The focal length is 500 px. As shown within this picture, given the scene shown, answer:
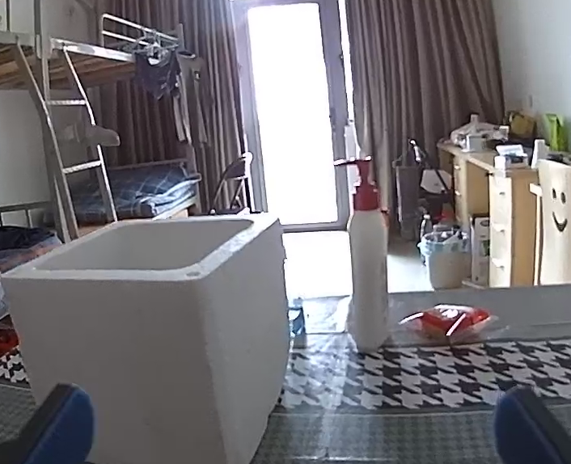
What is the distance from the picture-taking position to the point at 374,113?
12.388 ft

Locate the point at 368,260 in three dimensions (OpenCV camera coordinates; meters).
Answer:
(0.083, 0.028, 0.490)

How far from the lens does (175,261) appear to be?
1.479 feet

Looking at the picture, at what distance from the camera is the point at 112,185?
357.8cm

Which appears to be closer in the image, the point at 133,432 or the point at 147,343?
the point at 147,343

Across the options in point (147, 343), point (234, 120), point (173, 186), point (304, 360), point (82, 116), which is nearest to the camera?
point (147, 343)

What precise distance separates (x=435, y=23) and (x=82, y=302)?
12.728ft

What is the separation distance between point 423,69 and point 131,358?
12.411ft

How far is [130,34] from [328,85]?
65.71 inches

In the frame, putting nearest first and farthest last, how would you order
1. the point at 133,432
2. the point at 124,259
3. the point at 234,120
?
the point at 133,432 < the point at 124,259 < the point at 234,120

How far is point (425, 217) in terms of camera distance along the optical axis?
316.2cm

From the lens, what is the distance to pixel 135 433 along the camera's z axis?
1.047 feet

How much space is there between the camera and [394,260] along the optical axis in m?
3.224

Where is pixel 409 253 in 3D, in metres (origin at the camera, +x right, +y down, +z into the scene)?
(0.844, 0.143, 3.307)

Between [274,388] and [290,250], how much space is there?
130.59 inches

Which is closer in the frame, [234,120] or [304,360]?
[304,360]

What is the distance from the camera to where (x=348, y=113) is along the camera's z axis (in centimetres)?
393.6

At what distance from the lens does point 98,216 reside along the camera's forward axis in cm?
302.2

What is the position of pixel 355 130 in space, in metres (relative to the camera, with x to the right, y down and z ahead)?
(0.552, -0.806, 3.858)

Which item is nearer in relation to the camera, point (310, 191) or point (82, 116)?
point (82, 116)

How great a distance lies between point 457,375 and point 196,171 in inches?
146.92

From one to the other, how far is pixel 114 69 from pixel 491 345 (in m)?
3.094

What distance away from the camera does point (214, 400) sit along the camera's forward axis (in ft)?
0.967
